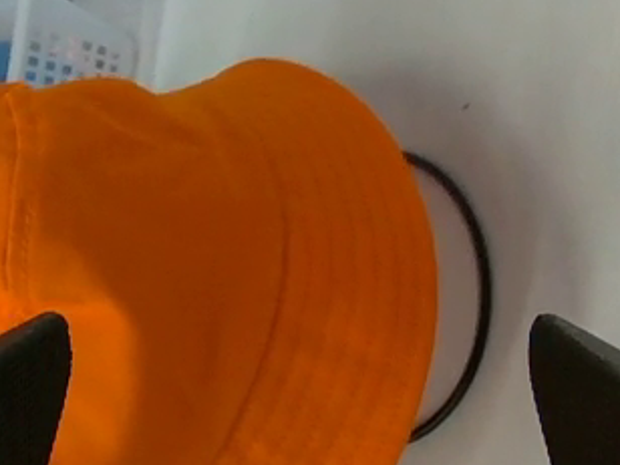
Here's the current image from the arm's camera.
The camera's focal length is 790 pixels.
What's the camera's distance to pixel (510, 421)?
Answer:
316 mm
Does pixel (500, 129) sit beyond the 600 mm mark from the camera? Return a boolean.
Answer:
False
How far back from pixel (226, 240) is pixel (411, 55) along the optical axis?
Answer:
142 mm
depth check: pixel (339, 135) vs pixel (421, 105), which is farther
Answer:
Pixel (421, 105)
